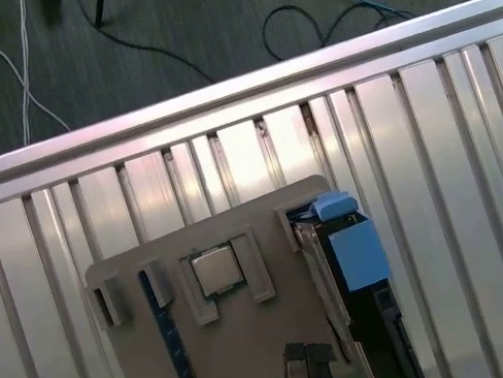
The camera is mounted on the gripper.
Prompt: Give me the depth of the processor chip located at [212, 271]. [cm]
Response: 31.4

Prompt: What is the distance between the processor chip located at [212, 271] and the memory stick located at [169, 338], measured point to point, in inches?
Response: 2.3

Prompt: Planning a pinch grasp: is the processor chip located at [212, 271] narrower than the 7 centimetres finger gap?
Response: yes

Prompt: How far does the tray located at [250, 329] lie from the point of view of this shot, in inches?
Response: 12.7

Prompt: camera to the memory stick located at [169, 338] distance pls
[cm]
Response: 30.4

